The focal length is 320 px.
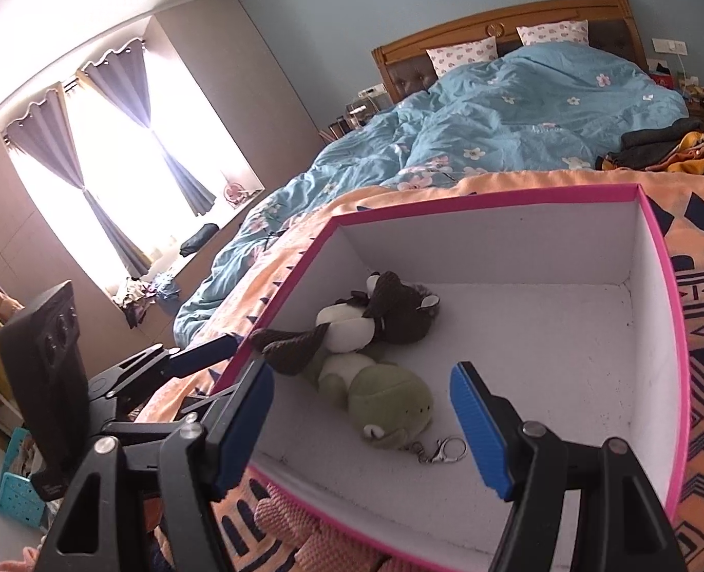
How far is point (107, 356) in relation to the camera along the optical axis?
1.566m

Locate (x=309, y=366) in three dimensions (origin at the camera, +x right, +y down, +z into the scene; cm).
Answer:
(-3.4, 6.5, 24.8)

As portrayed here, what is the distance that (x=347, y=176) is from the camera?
1055mm

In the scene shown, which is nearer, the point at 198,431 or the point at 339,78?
the point at 198,431

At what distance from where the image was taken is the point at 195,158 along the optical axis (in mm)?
2148

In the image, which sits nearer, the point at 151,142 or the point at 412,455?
the point at 412,455

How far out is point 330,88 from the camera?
7.303 feet

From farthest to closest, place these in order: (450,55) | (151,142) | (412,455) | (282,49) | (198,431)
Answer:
(282,49) > (151,142) > (450,55) > (412,455) > (198,431)

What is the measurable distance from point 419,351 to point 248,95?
257.2cm

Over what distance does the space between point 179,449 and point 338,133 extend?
244.2 centimetres

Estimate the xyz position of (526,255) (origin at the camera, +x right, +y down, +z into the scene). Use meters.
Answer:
(0.151, -0.026, 0.244)

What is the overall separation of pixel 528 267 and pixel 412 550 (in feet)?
0.795

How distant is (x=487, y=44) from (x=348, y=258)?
68.78 inches

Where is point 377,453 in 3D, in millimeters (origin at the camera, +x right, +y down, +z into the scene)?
(20, 136, 230)

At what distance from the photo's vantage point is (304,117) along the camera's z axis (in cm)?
251.0

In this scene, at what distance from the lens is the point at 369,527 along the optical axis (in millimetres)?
115

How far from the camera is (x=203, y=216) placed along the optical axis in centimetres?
228.4

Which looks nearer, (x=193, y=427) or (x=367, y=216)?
(x=193, y=427)

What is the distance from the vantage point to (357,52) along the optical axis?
1867 millimetres

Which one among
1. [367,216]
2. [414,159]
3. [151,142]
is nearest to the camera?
[367,216]

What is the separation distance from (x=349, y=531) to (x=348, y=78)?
262.6 centimetres

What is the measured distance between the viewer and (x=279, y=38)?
203.1 centimetres

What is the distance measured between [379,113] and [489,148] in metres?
1.234
